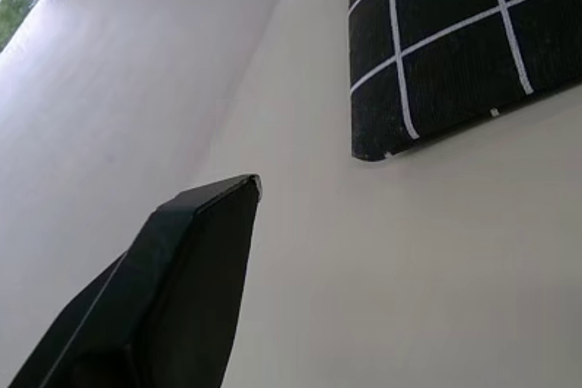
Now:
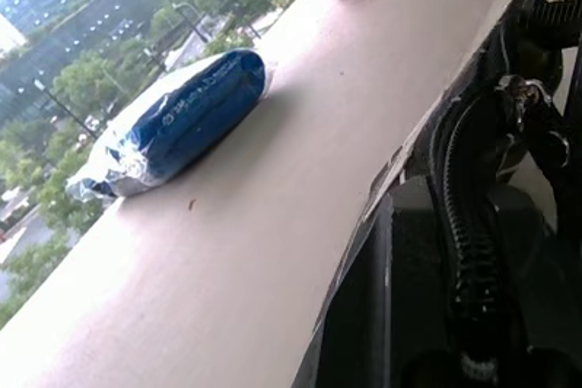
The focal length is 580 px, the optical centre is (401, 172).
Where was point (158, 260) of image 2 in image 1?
[117, 3]
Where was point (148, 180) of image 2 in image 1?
out of view
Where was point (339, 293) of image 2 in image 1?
on the gripper
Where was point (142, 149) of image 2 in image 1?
out of view
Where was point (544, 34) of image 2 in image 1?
out of view
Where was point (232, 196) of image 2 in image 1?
out of view
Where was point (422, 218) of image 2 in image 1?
on the gripper
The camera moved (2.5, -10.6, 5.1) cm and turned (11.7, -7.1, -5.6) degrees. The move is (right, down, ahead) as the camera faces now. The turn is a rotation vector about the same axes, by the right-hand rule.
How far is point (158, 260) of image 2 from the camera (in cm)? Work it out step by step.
Match in image 1: (117, 3)
Lens distortion: small
Corrected for the turn = (117, 3) rotated by (-11.7, 7.1, 5.6) degrees = (221, 110)
Disparity in y = 110 - 260 = -150 px
Pixels from centre = 110 - 172 = -62 px
Depth = (focal length · move down - pixels from centre · move ahead) / disparity = (580 · (-10.6) - (-62) · 5.1) / (-150) = (-6148 - (-316.2)) / (-150) = -5831.8 / (-150) = 38.9 cm
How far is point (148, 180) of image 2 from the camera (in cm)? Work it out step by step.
Match in image 1: out of view, so can't triangulate
Depth ≈ 45.2 cm
